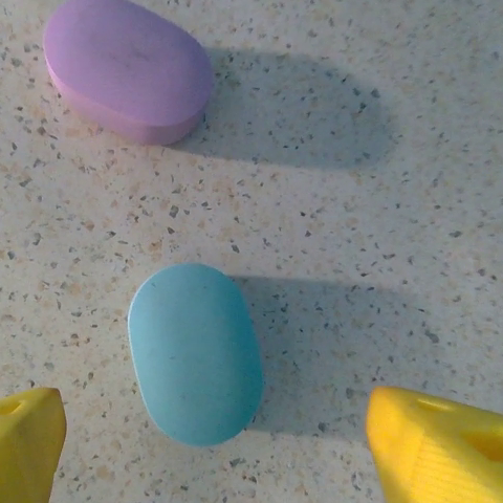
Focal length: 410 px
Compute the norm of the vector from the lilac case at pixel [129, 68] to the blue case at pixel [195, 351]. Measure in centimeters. Around 9.6 centimeters, point to point.
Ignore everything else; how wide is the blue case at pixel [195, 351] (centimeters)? 4.0 centimeters
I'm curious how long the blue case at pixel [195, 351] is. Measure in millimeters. Around 58 millimeters long.
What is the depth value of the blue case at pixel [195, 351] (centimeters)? Somewhere near 13.0 centimeters.
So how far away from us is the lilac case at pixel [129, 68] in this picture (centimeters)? That's 13.7 centimeters.
